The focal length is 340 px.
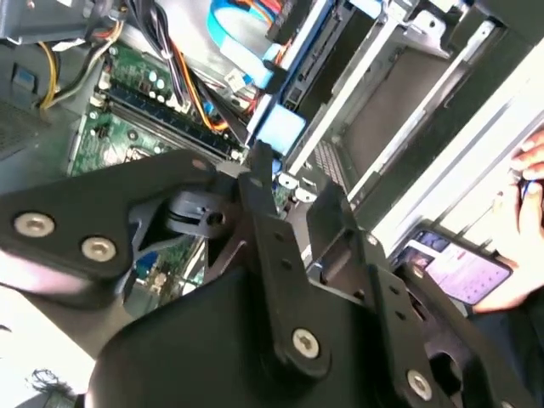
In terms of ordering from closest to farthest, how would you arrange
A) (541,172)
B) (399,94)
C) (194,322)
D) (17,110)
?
(194,322) < (399,94) < (17,110) < (541,172)

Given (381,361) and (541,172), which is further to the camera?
(541,172)

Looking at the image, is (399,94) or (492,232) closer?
(399,94)

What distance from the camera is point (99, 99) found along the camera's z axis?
0.330 meters

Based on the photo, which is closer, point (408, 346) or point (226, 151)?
point (408, 346)

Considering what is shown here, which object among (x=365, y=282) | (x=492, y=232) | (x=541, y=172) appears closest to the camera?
(x=365, y=282)

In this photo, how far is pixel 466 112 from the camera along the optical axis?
0.606 feet

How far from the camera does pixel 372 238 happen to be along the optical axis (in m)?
0.122

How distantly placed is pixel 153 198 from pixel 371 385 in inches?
2.62

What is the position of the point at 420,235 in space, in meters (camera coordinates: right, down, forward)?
(0.187, 0.043, 0.419)

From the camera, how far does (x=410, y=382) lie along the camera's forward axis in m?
0.067

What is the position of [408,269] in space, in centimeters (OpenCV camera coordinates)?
(4.7, 2.3, 11.5)

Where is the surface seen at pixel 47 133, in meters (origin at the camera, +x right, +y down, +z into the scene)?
(-0.211, -0.064, 0.314)

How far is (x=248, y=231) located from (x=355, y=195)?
141mm

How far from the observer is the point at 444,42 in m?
0.177

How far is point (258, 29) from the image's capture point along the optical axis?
0.324 metres

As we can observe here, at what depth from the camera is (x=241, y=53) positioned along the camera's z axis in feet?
0.498

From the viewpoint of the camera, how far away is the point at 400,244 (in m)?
0.430

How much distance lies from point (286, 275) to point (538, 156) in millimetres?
402

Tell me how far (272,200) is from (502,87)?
15.4 cm

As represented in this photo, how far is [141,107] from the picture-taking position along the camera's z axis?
32.2cm

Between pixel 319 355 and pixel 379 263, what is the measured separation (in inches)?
2.12

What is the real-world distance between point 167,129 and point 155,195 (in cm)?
27.2
